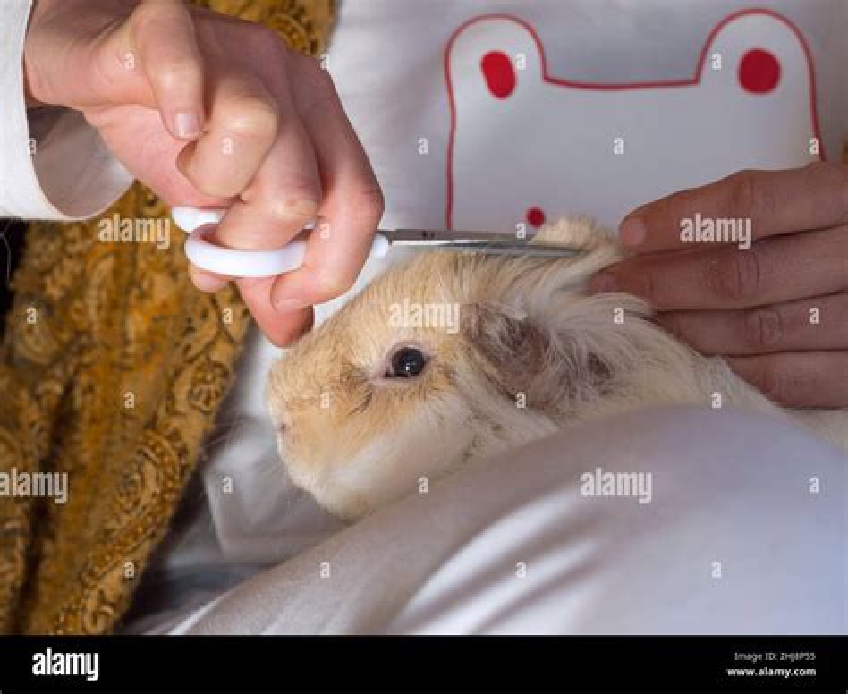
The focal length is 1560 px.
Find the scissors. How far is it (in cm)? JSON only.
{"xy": [380, 247], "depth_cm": 49.2}
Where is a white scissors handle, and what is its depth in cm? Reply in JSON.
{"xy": [242, 258], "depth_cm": 45.6}
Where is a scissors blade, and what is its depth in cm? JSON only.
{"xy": [474, 242], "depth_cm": 54.4}
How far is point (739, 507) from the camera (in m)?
0.423
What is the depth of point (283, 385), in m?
0.582
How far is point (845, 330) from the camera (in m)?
0.546
